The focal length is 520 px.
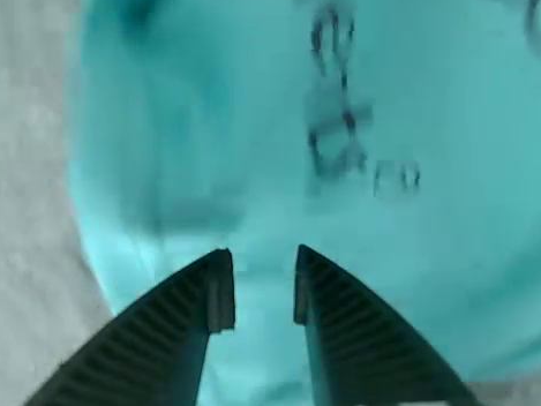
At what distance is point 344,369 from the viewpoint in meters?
0.09

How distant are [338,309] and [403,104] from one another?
0.07 metres

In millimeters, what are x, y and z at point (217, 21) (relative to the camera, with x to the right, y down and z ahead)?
(-14, -48, 136)

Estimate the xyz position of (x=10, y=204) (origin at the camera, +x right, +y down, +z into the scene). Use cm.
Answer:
(-7.8, 0.0, 15.7)

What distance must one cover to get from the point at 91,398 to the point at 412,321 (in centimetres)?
12.4

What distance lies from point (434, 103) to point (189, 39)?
2.77 inches

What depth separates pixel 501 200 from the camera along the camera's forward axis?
16.1 cm

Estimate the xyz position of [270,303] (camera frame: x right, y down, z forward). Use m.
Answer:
(0.000, 0.033, 0.175)

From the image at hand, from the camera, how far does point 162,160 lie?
0.15 m

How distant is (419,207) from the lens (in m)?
0.16

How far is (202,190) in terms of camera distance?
15.7cm

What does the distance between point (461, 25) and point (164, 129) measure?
0.283 ft

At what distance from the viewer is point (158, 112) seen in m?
0.15

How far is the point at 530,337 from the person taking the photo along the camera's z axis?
18.4cm

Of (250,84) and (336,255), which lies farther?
(336,255)

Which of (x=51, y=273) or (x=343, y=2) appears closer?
(x=343, y=2)

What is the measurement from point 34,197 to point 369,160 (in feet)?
0.33

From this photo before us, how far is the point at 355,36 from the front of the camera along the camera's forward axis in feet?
0.45

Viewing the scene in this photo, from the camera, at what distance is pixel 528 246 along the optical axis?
0.553ft

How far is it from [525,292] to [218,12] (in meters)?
0.13

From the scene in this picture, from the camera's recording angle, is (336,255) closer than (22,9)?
No
